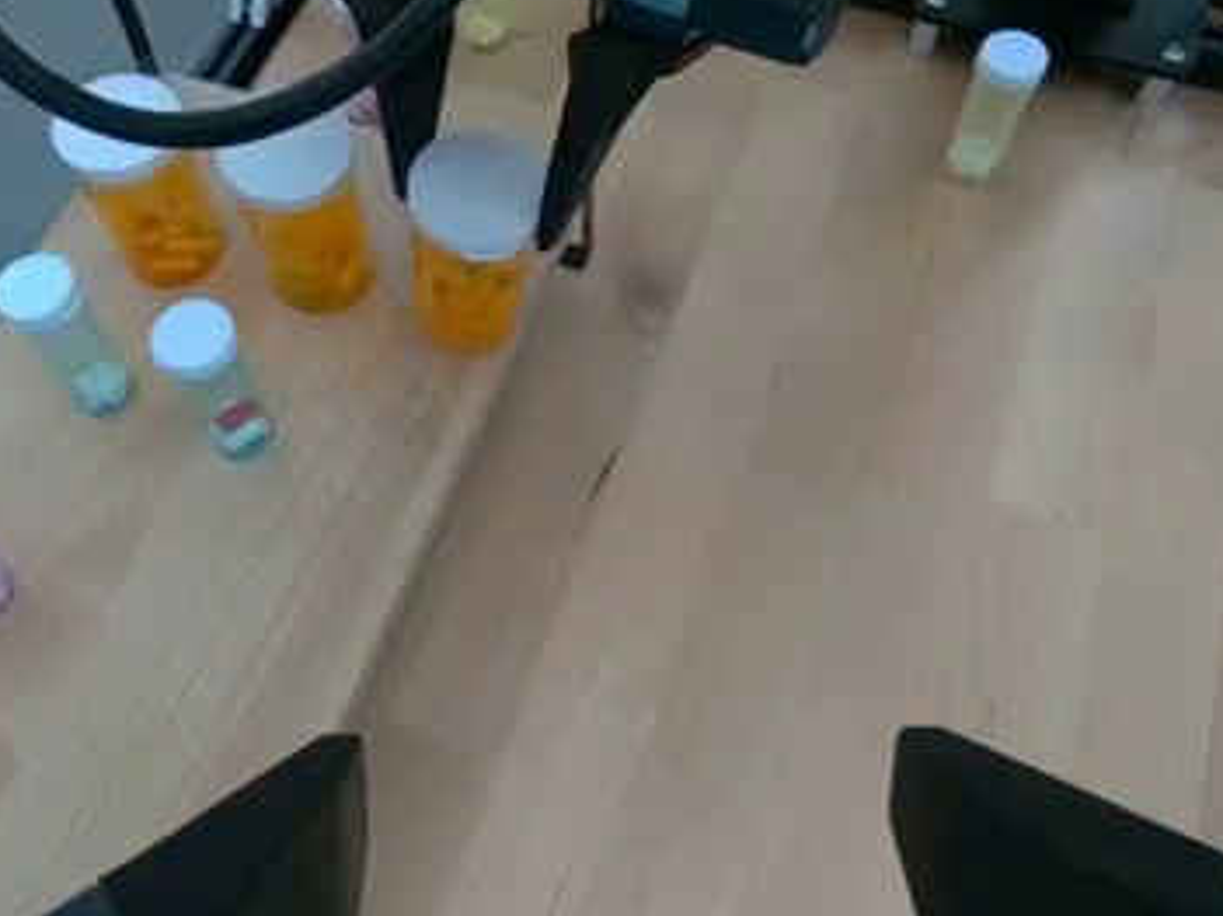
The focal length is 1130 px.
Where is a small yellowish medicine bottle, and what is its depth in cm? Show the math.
Location: (479, 175)
Edge pixels: (416, 242), (531, 242)
Span in pixels = 531 - 416 = 115 px
Actual span ≈ 3.7 cm
Distance from the camera = focal length * actual span / span in pixels = 1130 * 3.7 / 115 = 36.4 cm
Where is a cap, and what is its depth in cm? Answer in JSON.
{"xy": [189, 336], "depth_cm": 35.5}
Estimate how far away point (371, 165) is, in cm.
46.6
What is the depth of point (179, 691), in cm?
37.3
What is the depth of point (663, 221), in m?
0.50
